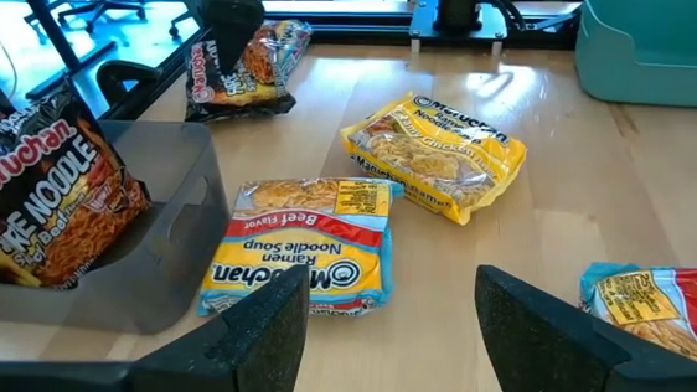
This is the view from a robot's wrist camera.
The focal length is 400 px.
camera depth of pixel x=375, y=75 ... 0.515 m
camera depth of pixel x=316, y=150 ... 0.407 m
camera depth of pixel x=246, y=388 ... 0.062 m
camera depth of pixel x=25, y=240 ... 0.255 m
